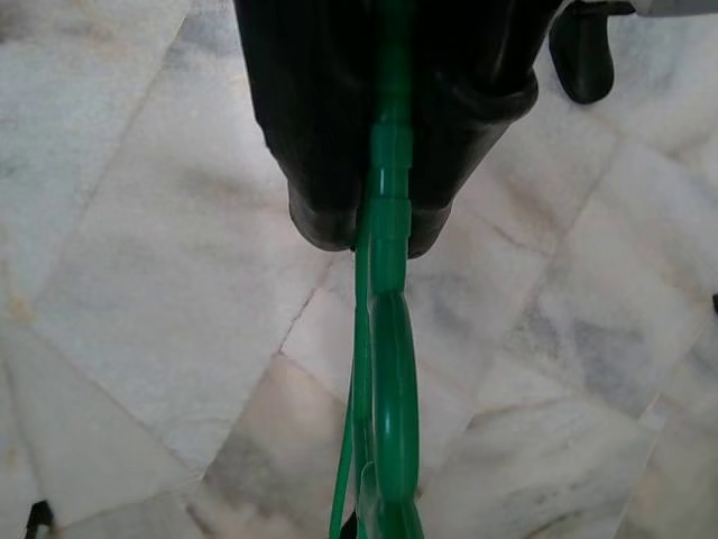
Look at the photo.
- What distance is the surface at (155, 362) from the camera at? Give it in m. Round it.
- Around 0.62m.
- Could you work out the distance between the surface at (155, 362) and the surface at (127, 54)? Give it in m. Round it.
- About 0.41m, straight-line.
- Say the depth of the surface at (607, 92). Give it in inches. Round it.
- The camera is 23in from the surface at (607, 92).
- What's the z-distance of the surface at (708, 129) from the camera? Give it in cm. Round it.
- The depth is 61cm.
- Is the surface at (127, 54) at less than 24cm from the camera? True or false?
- false
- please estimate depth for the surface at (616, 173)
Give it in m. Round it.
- Depth: 0.61m.
